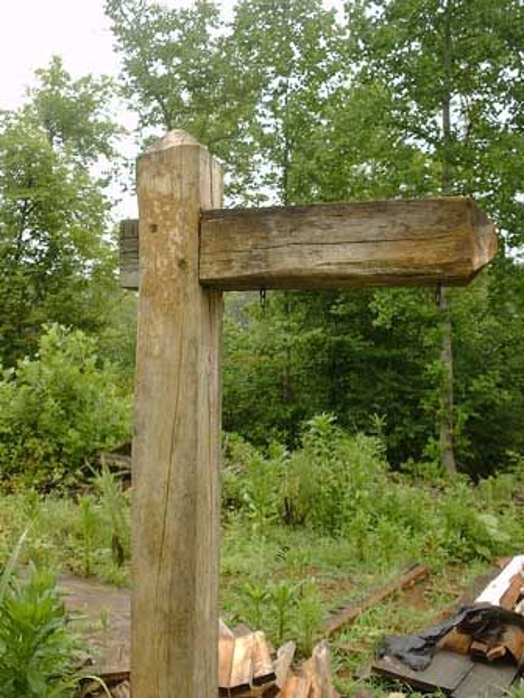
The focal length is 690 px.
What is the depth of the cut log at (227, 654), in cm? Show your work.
Edge pixels: (223, 620), (222, 689)
Real size ≈ 30.6 cm
Apparent size = √((223 - 222)² + (689 - 620)²) = 69 px
Distance from the camera = focal length · real size / apparent size = 690 · 30.6 / 69 = 306.0 cm
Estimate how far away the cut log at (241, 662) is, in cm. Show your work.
Edge pixels: (243, 627), (240, 686)
Real size ≈ 25.9 cm
Apparent size = √((243 - 240)² + (686 - 627)²) = 59 px
Distance from the camera = focal length · real size / apparent size = 690 · 25.9 / 59 = 302.9 cm
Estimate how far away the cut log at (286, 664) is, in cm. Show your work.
Edge pixels: (289, 641), (279, 689)
Real size ≈ 22.2 cm
Apparent size = √((289 - 279)² + (689 - 641)²) = 49 px
Distance from the camera = focal length · real size / apparent size = 690 · 22.2 / 49 = 312.6 cm
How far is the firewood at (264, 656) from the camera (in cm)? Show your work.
Edge pixels: (260, 630), (260, 683)
Real size ≈ 22.8 cm
Apparent size = 683 - 630 = 53 px
Distance from the camera = focal length · real size / apparent size = 690 · 22.8 / 53 = 296.8 cm
